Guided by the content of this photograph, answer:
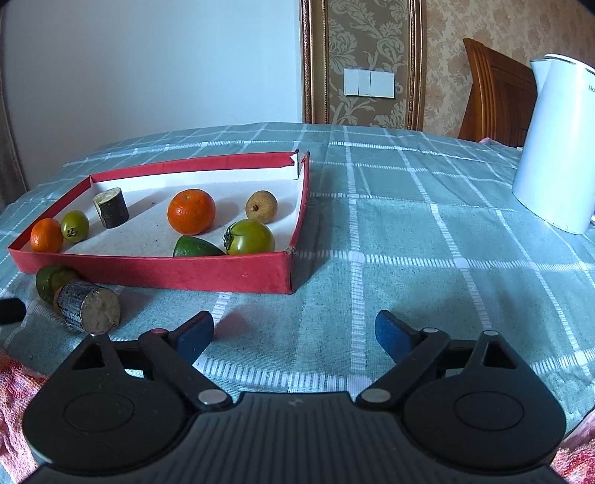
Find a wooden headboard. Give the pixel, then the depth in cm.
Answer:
(494, 89), 70.2 cm

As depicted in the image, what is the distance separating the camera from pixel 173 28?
0.621 meters

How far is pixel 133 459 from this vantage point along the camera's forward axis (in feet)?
0.107

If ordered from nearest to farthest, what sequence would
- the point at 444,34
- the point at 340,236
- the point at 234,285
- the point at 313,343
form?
the point at 313,343, the point at 234,285, the point at 340,236, the point at 444,34

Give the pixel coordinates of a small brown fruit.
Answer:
[261,207]

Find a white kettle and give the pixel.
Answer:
(558, 148)

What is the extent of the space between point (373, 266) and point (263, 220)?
10.0 cm

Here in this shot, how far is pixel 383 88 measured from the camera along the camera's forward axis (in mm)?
755

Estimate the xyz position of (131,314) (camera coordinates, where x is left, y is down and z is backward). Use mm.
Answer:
(114, 45, -165)

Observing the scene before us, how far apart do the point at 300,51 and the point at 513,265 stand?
0.784m

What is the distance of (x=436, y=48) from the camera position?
0.713 metres

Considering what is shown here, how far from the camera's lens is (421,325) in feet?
0.509

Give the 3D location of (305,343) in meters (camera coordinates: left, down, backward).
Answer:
(-0.006, 0.053, -0.150)

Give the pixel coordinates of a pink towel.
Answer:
(14,401)

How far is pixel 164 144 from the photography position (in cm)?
51.9

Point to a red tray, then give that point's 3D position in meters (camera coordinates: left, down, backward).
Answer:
(185, 273), at (0.070, 0.016, -0.168)

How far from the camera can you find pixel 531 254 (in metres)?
0.203

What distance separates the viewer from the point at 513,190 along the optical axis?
31.8 centimetres

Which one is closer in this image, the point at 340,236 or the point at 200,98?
the point at 340,236

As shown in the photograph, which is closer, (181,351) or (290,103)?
(181,351)

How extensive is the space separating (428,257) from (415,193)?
0.122 meters

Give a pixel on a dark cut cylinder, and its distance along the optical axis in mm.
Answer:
(87, 305), 134 mm

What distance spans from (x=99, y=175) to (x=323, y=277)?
356 millimetres
